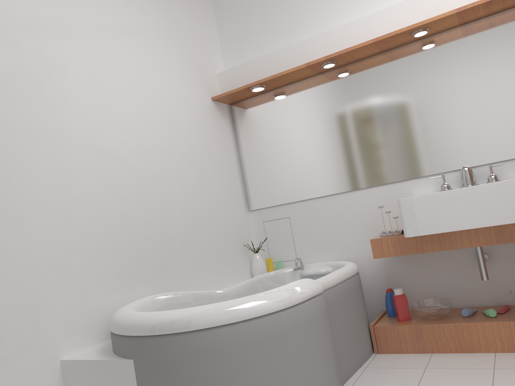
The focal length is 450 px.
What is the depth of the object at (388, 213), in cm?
285.1
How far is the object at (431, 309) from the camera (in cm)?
276.2
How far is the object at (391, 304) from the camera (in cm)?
294.8
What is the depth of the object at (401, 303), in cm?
280.6
